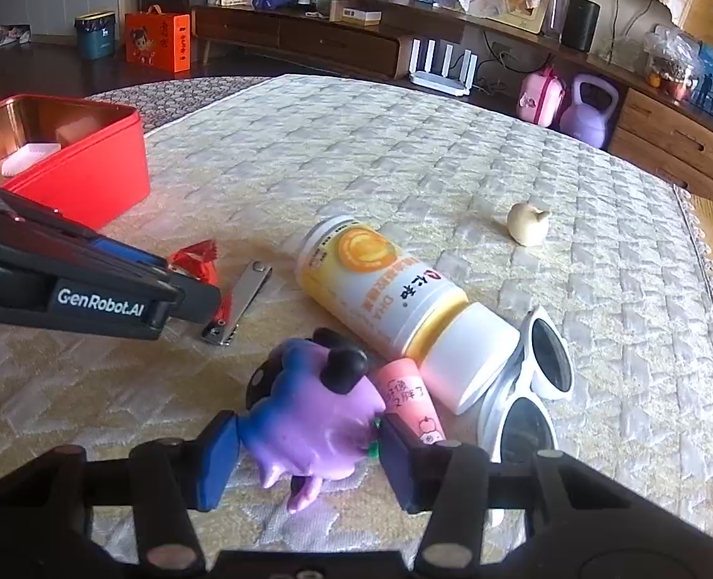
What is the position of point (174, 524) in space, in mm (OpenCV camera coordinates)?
(-27, 35, 60)

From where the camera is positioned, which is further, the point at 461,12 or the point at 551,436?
the point at 461,12

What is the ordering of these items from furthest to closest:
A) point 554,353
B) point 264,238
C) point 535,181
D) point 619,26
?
1. point 619,26
2. point 535,181
3. point 264,238
4. point 554,353

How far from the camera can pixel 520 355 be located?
19.3cm

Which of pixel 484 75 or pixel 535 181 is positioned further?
pixel 484 75

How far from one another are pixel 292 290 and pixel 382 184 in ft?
0.470

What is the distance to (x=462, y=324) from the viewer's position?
0.184 metres

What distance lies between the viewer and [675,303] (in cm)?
30.0

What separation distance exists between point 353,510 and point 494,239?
0.218 metres

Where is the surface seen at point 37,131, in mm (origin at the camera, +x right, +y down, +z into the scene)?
(-277, -145, 327)

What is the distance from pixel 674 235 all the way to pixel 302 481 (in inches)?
17.03

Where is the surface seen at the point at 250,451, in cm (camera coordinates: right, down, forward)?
(-3.0, 4.7, 12.8)

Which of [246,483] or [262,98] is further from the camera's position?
[262,98]

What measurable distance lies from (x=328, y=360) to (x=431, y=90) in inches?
69.50

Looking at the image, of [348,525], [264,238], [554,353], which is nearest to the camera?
[348,525]

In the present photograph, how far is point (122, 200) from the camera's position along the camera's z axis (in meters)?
0.280

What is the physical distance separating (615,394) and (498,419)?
10.4 centimetres

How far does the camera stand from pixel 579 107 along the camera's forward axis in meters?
1.398

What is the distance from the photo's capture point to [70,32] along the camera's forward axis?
8.436 ft

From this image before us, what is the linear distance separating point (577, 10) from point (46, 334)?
6.125 feet

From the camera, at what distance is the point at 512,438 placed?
17.2cm

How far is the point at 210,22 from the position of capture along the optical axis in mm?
1976

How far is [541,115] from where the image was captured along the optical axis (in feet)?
4.858
